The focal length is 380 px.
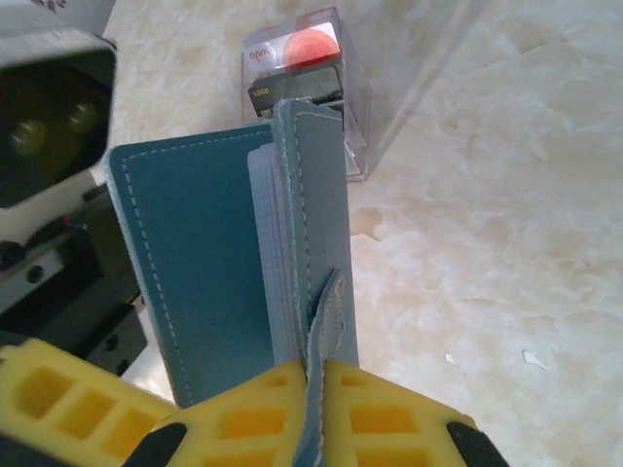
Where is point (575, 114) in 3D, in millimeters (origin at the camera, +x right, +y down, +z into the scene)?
(190, -89, 273)

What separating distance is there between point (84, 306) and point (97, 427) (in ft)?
0.215

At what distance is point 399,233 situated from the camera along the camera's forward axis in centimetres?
31.4

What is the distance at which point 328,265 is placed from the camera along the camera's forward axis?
10.1cm

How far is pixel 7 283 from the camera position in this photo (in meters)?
0.116

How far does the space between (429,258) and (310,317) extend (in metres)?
0.229

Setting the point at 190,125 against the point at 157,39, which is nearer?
the point at 190,125

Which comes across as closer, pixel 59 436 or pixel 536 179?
pixel 59 436

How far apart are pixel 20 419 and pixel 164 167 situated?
0.064 meters

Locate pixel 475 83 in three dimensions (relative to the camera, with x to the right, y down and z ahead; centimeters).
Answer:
(13.4, -12.7, 31.1)

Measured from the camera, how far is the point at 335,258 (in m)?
0.106

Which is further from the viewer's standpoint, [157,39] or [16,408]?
[157,39]

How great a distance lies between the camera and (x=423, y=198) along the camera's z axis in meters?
0.311

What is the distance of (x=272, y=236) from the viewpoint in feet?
0.298

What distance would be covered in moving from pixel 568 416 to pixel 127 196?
0.926 ft

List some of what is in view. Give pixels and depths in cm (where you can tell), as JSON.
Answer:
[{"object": "card holder", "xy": [195, 263], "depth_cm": 10.1}, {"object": "clear plastic case", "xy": [355, 117]}, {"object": "white credit card", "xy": [297, 49], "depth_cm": 31.5}]

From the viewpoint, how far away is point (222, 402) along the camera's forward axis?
7.0cm

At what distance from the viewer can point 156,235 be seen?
0.098 m
